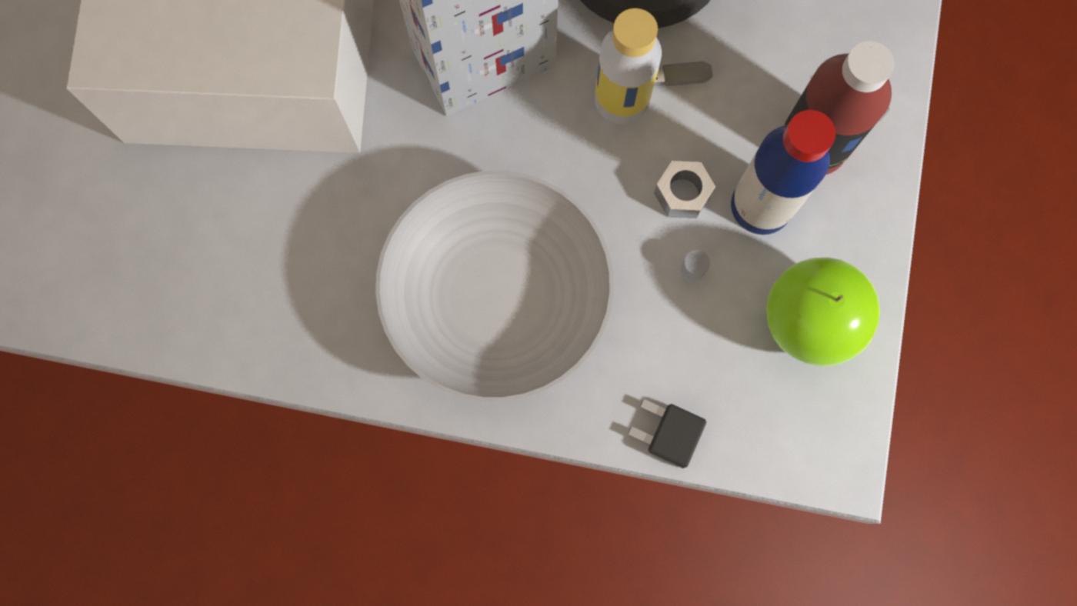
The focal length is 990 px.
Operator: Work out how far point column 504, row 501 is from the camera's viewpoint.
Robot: 157.5cm.
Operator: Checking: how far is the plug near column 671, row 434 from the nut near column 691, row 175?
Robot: 19.8cm.
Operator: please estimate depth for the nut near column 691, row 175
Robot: 76.0cm.
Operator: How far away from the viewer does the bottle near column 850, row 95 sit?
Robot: 66.3cm.
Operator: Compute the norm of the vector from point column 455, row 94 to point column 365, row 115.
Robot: 8.0cm.
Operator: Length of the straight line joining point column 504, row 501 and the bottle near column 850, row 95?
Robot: 105.2cm.
